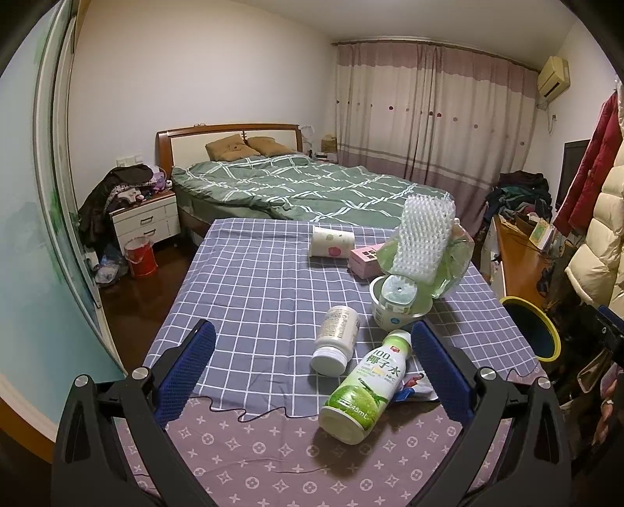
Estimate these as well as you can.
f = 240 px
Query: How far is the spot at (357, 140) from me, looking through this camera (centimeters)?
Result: 317.4cm
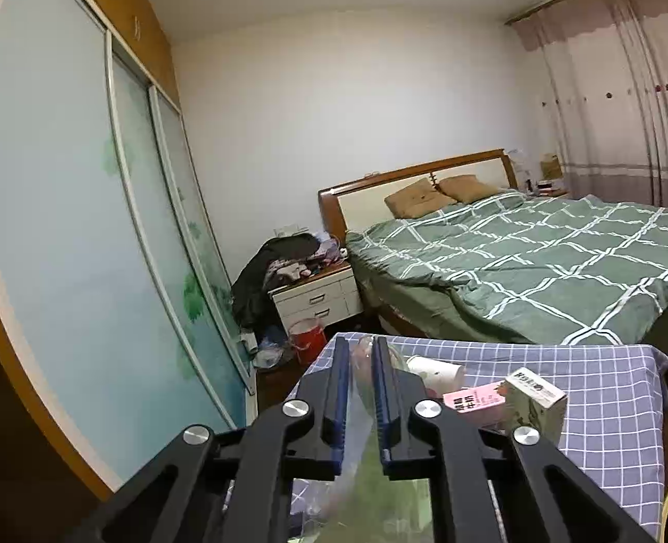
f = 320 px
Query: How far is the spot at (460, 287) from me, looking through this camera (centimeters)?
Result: 121.9cm
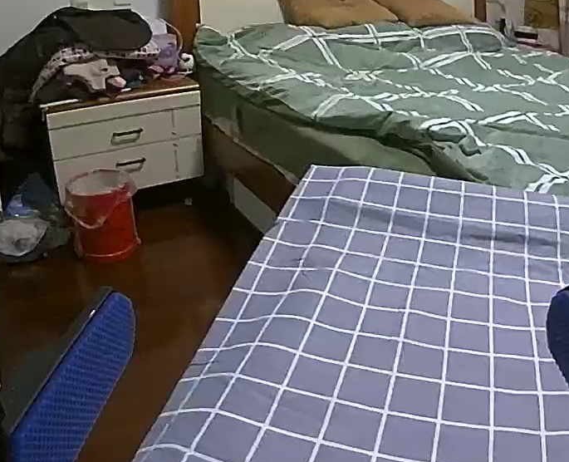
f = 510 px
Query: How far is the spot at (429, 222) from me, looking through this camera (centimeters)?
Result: 38.5cm
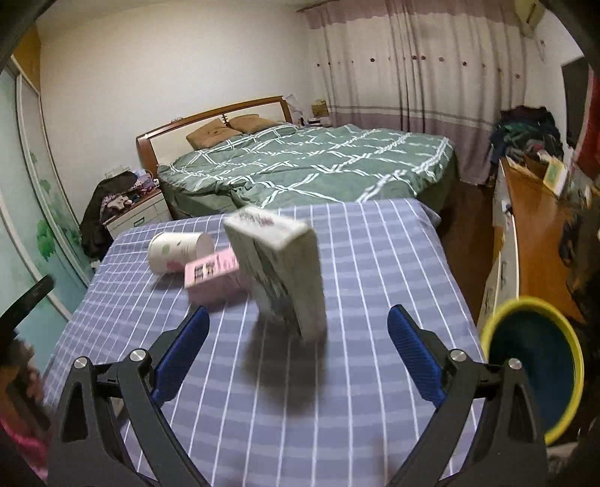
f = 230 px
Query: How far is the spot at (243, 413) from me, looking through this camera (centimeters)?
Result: 15.5cm
